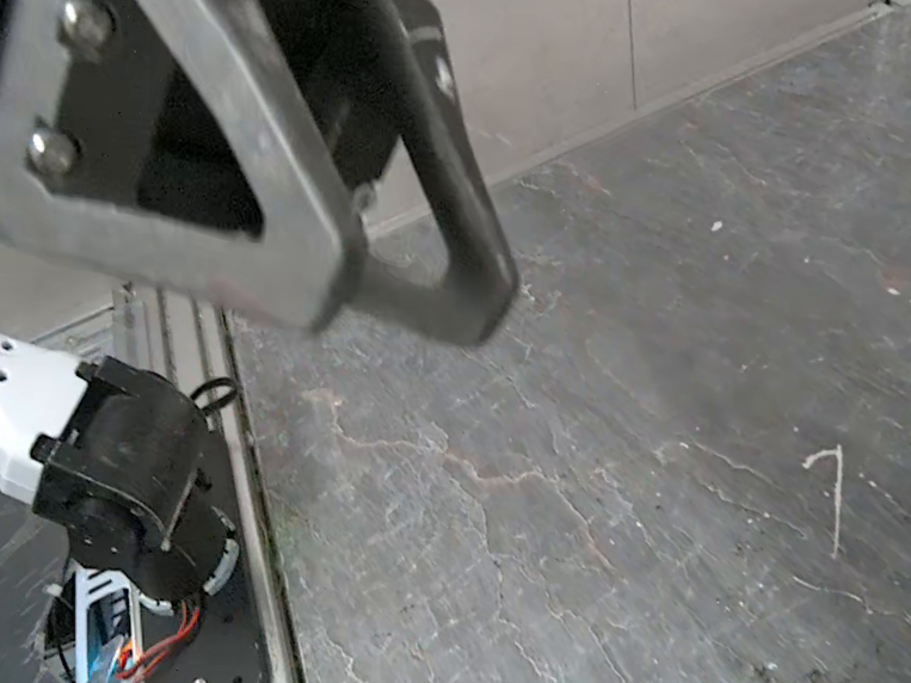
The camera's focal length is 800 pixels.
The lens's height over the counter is 16.3 inches.
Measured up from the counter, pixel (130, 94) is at 14.2 inches.
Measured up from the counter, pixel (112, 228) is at 13.7 inches.
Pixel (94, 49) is 14.5 inches above the counter.
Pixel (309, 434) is 0.0 inches above the counter.
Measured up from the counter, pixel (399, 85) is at 13.4 inches.
